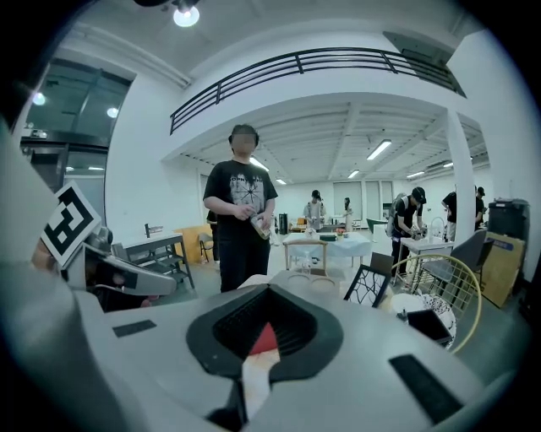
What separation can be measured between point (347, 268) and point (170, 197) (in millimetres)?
4028

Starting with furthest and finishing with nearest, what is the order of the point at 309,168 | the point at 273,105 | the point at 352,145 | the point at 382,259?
1. the point at 309,168
2. the point at 352,145
3. the point at 273,105
4. the point at 382,259

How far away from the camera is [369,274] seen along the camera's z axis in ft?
1.07

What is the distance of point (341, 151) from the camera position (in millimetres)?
2852

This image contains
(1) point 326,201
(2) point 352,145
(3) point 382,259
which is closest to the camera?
(3) point 382,259

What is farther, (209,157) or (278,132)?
(209,157)

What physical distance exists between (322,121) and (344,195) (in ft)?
12.19

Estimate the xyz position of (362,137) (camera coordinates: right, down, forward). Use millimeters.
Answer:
(2103, -1901, 2272)

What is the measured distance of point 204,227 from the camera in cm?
320.4

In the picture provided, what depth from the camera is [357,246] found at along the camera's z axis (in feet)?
5.27

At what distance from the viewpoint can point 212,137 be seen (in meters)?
1.84

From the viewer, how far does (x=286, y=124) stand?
6.687 ft

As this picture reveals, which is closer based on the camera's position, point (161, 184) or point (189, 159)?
point (161, 184)

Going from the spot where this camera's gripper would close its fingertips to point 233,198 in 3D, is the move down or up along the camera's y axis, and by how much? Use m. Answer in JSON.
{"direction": "up", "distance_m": 0.185}

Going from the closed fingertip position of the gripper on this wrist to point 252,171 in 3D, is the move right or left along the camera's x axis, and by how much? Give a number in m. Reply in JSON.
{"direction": "left", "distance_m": 0.125}

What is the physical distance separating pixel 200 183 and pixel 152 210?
4.849 ft

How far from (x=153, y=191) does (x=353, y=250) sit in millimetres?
3816

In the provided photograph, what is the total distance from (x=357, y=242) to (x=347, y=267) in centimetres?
86.8

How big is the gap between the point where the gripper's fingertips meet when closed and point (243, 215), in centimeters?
59.1

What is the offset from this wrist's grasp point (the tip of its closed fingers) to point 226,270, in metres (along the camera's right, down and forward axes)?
(-0.275, 0.276, 0.657)

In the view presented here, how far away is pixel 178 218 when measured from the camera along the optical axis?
2661 mm

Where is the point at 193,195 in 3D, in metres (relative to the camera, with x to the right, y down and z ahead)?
(-2.034, -0.635, 3.051)

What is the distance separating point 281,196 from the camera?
5591 millimetres

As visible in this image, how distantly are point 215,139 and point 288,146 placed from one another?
170.5cm

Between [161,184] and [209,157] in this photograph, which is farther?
[209,157]

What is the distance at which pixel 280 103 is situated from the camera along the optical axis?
4.143ft

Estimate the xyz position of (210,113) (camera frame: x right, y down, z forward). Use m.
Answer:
(-0.978, -1.729, 1.614)
